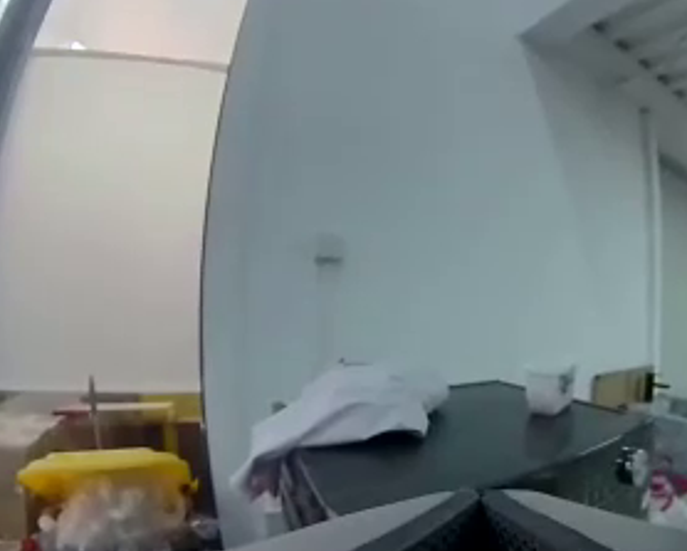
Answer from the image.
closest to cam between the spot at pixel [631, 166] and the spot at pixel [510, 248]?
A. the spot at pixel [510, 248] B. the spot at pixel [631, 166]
A. the spot at pixel [510, 248]
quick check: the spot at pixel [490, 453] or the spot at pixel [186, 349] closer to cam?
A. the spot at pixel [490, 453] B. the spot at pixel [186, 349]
A. the spot at pixel [490, 453]
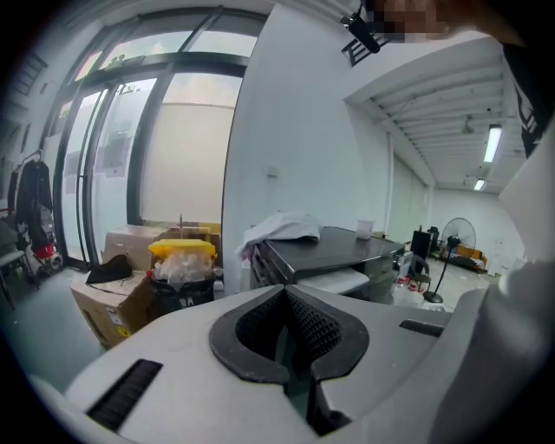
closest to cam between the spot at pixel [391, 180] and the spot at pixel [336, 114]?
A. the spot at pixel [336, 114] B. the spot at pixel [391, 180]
A. the spot at pixel [336, 114]
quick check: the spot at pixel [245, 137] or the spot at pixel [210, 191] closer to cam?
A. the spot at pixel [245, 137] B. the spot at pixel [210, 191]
A. the spot at pixel [245, 137]
